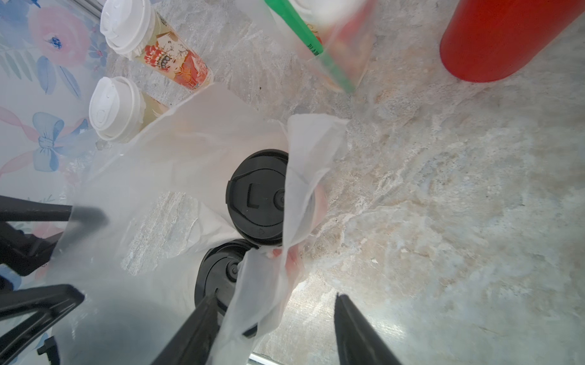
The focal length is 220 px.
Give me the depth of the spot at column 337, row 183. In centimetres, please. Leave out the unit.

35.9

